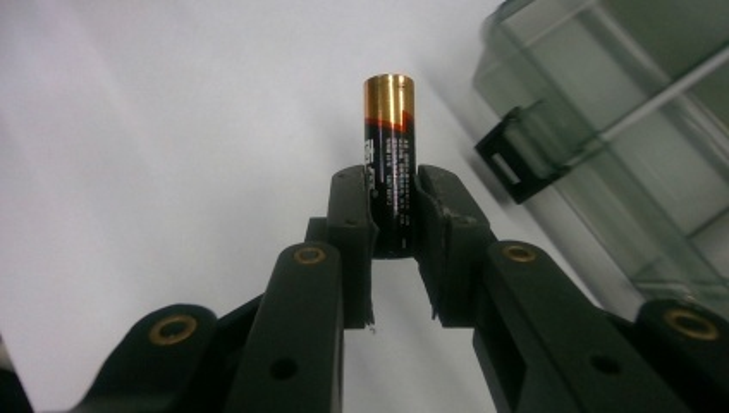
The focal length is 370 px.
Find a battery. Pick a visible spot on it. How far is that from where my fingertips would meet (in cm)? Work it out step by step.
Where the fingertips would meet: at (393, 235), depth ≈ 11.2 cm
Battery: at (387, 88), depth ≈ 10.3 cm
Ahead = object depth - fingertip depth = 10.3 - 11.2 = -0.9 cm
Right of the fingertips ≈ -0.2 cm
Down from the fingertips ≈ -4.1 cm
Distance = sqrt(ahead^2 + right^2 + down^2) = sqrt((-0.9)^2 + (-0.2)^2 + (-4.1)^2) = 4.2 cm
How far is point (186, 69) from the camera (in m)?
0.160
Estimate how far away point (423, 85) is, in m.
0.151
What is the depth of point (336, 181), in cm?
10.4
